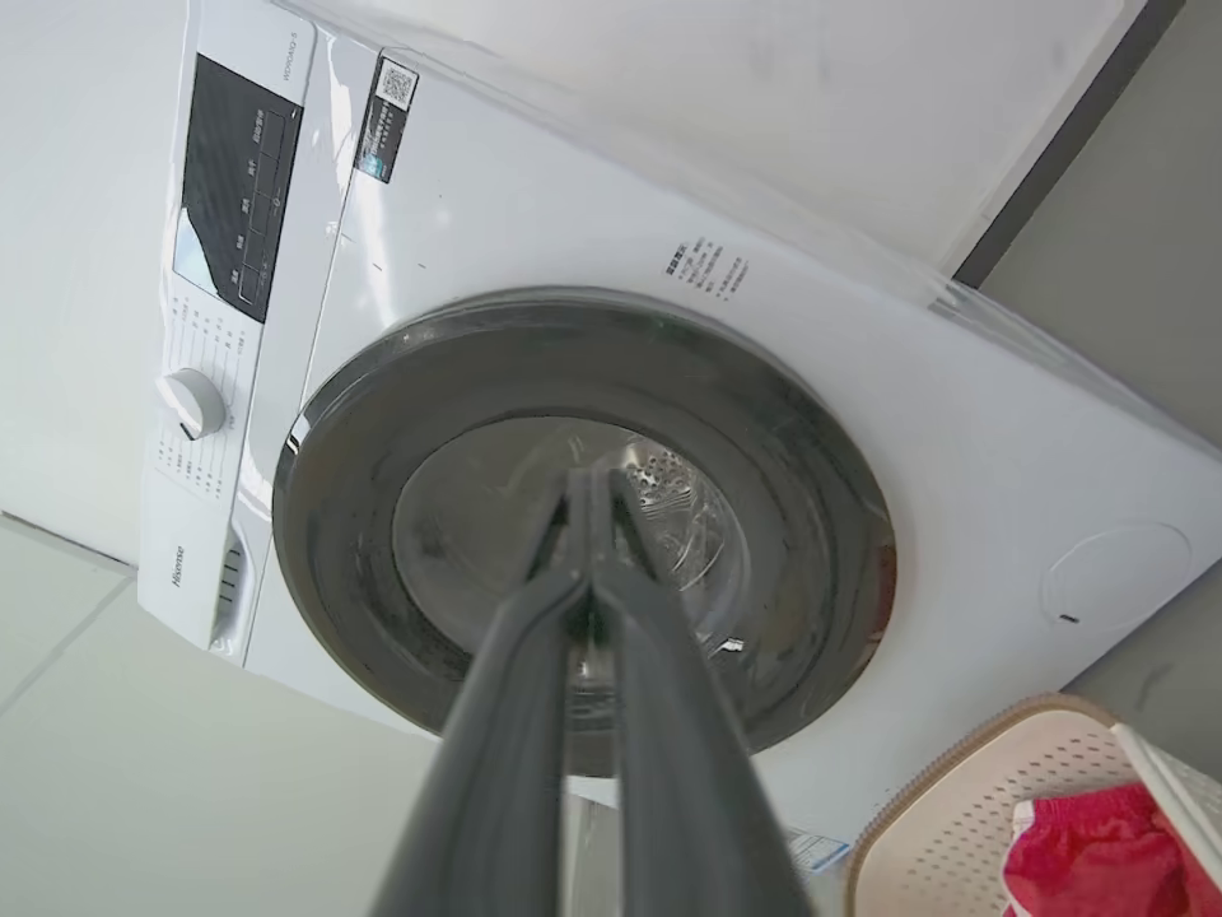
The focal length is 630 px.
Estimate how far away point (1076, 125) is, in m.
0.82
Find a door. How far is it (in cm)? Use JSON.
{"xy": [789, 508], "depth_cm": 44.6}
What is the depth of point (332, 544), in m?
0.52
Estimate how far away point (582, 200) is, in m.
0.38
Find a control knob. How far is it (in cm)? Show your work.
Location: (195, 401)
Opposite edges: (174, 371), (214, 432)
Span in the image = √((214 - 174)² + (432 - 371)²) = 73 px
Actual span ≈ 5.4 cm
Depth = focal length × actual span / span in the image = 630 × 5.4 / 73 = 46.6 cm
